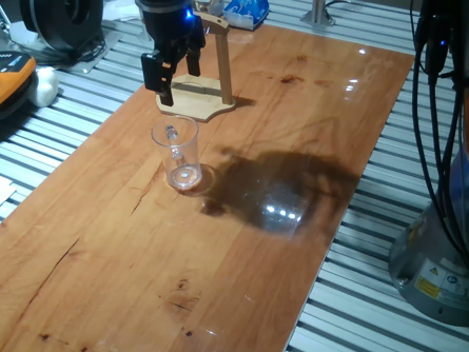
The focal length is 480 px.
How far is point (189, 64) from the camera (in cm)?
85.0
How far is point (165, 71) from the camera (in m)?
0.76
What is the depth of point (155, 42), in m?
0.74
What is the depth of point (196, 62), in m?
0.84
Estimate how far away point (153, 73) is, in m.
0.74
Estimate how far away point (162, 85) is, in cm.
76.9
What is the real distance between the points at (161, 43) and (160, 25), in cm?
3.0
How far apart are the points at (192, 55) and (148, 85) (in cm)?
11.8
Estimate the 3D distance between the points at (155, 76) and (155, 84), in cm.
1.5
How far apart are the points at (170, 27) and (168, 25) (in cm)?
0.5
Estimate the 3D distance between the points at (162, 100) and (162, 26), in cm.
12.7
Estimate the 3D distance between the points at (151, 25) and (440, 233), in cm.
51.6
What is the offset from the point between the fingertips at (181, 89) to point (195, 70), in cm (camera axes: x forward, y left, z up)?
1.4, -2.2, 3.6
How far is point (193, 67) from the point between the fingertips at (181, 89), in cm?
4.6
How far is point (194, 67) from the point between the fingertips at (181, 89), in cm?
4.6
